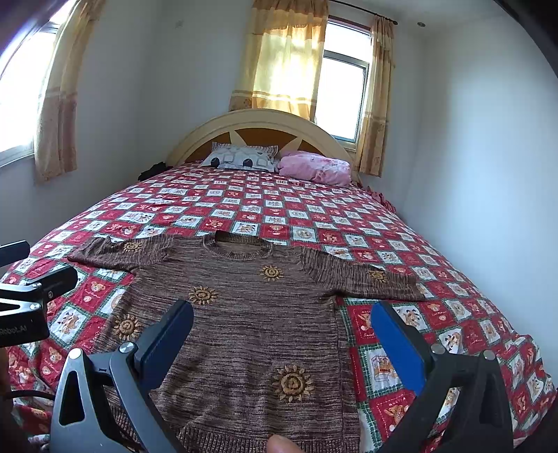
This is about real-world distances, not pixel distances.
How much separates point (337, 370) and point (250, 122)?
194.8 centimetres

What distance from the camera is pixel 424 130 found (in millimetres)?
1662

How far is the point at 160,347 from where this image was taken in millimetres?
70

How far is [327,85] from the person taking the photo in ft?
5.47

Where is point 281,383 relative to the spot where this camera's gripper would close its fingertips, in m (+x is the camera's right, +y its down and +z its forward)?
(-0.001, 0.156, 0.112)

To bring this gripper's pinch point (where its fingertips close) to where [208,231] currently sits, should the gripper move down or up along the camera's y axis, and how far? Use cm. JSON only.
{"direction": "up", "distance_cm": 6.2}

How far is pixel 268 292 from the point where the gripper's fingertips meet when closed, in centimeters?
28.3

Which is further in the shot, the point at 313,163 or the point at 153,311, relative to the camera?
the point at 313,163

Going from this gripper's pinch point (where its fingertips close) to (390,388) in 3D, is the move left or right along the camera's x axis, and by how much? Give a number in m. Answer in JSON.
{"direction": "right", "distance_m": 0.165}

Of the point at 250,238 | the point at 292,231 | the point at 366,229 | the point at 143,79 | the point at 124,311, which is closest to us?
the point at 124,311

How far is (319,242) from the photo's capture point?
0.66m

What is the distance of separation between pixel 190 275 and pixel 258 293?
153mm

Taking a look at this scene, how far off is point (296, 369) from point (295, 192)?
3.411 feet

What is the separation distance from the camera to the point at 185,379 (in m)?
0.22

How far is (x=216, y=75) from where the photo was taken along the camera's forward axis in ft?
5.02

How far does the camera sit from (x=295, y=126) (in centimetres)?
173.8

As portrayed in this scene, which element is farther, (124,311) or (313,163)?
(313,163)

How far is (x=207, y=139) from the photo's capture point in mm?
1767

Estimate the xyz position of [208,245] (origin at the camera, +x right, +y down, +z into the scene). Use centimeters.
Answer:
(-18.9, 1.6, 53.3)

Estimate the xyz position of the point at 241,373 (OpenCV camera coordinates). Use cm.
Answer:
(-5.4, 18.1, 24.6)

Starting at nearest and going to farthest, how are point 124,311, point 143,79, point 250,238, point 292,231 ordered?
point 124,311 < point 250,238 < point 292,231 < point 143,79

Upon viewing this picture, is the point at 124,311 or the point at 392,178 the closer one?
the point at 124,311

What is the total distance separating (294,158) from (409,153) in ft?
4.42

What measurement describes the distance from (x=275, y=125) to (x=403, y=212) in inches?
65.62

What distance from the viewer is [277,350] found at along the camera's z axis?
0.29m

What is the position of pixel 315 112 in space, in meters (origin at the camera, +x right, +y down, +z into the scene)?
(0.314, -1.179, 1.720)

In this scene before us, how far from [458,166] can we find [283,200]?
1.54m
